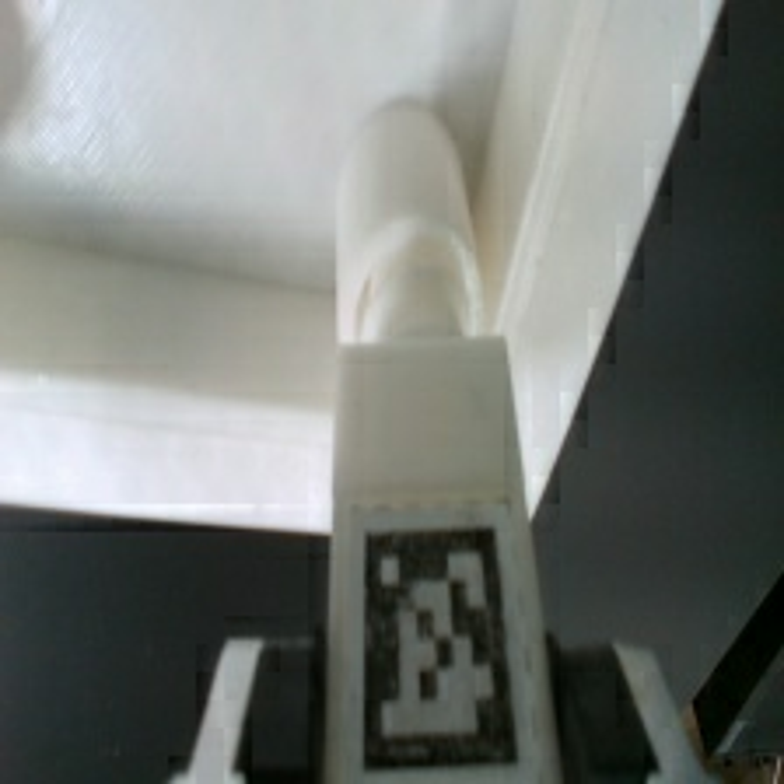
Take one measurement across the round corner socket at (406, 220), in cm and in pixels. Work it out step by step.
Physical size ≈ 2.9 cm
Edge pixels: (339, 224), (468, 217)
Size in the image = √((468 - 339)² + (224 - 217)²) = 129 px
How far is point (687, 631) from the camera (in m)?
0.254
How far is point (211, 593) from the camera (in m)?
0.208
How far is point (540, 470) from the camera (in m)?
0.151
